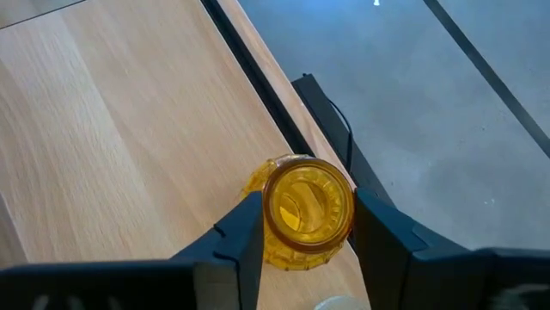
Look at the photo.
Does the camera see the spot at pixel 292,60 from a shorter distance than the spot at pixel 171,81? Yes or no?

No.

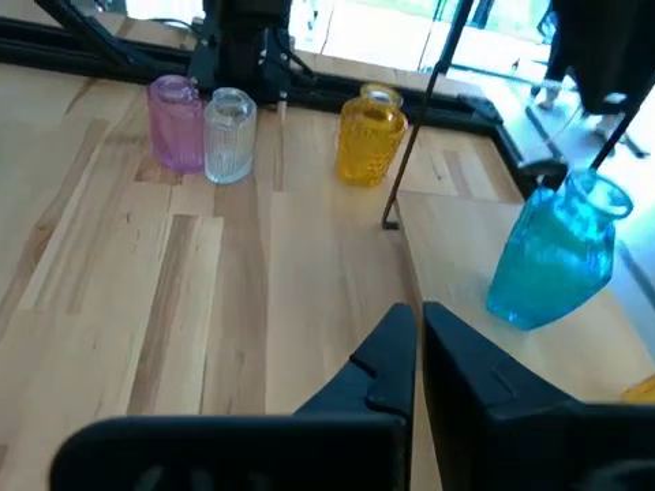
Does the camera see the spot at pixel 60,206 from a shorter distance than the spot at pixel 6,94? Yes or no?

Yes.

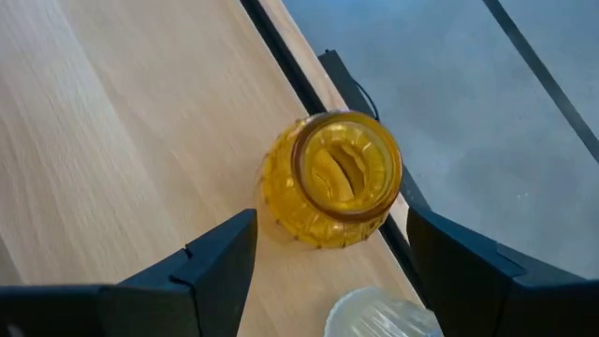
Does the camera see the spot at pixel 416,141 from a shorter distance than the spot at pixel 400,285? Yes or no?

No.

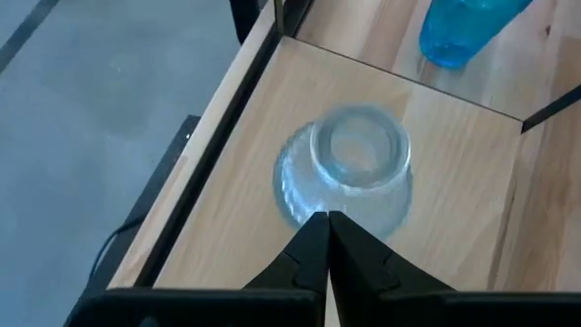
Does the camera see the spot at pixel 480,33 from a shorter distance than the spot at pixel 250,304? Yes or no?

No.

